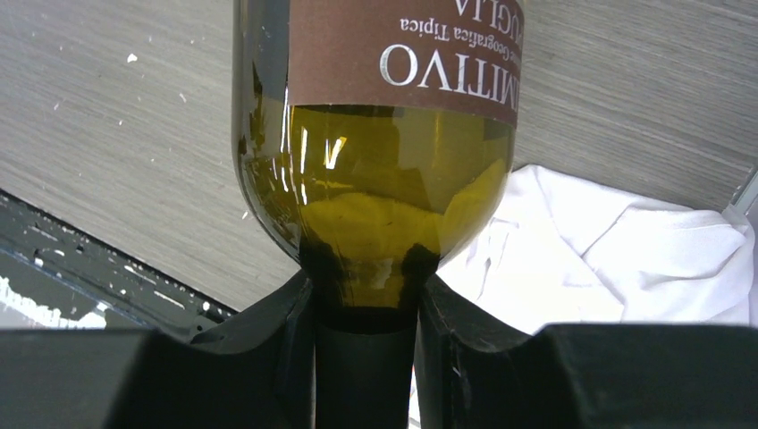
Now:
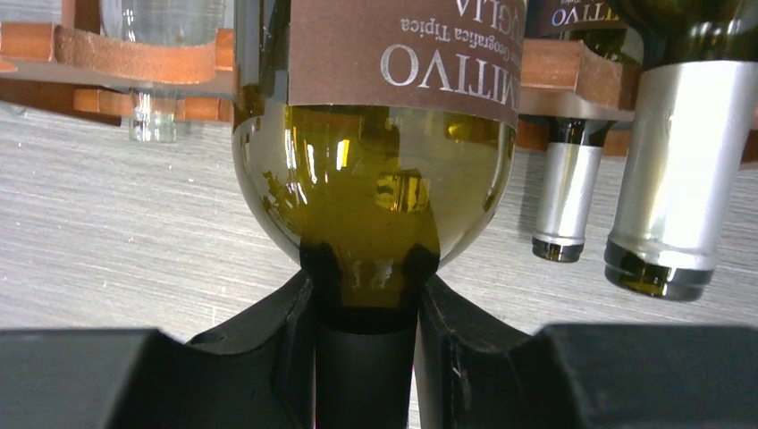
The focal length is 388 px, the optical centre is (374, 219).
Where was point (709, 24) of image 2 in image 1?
out of view
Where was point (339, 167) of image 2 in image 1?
moved
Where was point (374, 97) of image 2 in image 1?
moved
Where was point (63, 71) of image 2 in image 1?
out of view
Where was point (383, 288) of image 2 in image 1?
moved
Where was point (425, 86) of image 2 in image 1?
moved
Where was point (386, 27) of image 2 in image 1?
moved
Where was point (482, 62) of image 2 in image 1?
moved
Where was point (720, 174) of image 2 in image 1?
out of view
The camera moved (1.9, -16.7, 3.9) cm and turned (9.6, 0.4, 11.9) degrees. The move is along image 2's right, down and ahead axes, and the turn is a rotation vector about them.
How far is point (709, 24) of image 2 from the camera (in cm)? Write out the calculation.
In image 1: out of view, so can't triangulate
Estimated depth ≈ 10.1 cm
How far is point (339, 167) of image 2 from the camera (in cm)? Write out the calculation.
In image 1: it moved, so can't triangulate
Estimated depth ≈ 8.8 cm
